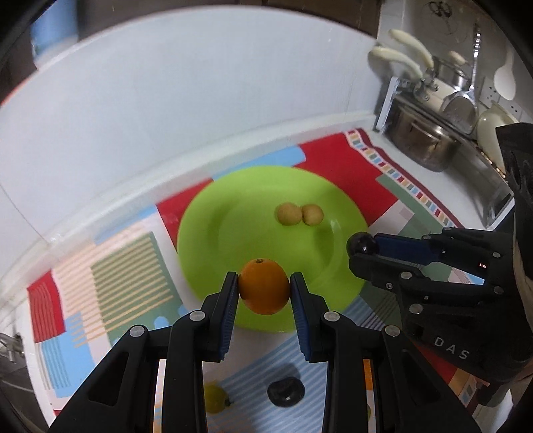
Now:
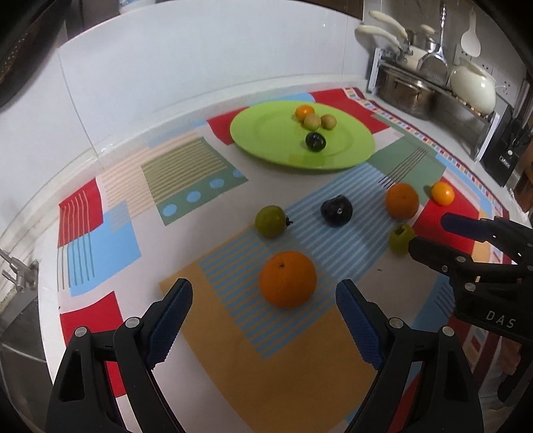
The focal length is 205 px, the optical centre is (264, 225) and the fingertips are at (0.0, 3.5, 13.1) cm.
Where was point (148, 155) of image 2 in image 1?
[95, 253]
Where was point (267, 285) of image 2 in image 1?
out of view
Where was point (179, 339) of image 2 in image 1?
out of view
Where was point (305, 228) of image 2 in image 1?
[248, 408]
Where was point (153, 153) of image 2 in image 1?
[100, 251]
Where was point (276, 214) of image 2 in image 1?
[215, 399]
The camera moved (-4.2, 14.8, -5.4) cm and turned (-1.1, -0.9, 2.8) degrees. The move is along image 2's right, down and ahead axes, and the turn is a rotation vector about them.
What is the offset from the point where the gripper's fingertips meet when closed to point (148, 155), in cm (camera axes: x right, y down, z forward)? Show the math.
Same point in image 1: (95, 253)
Lens distortion: too large to triangulate
Depth by eye ≈ 26.0 cm
Right of the camera ≈ -17.5 cm
Down from the camera ≈ -10.7 cm
Offset = (right, down, depth) − fingertips = (-17.5, -10.7, 26.0) − (0.0, 3.5, 13.1) = (-17.5, -14.2, 12.9) cm
Between the fingers? no
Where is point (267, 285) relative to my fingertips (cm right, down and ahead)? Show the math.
Same point in image 1: out of view, so can't triangulate
Depth by eye ≈ 13.1 cm
Right of the camera = (x − centre x) × depth / focal length = (267 − 264) × 13.1 / 205 = 0.2 cm
Down from the camera = (y − centre y) × depth / focal length = (285 − 225) × 13.1 / 205 = 3.8 cm
Offset = (right, down, depth) − fingertips = (0.2, 3.8, 13.1) − (0.0, 3.5, 13.1) = (0.2, 0.3, 0.0) cm
Between the fingers? yes
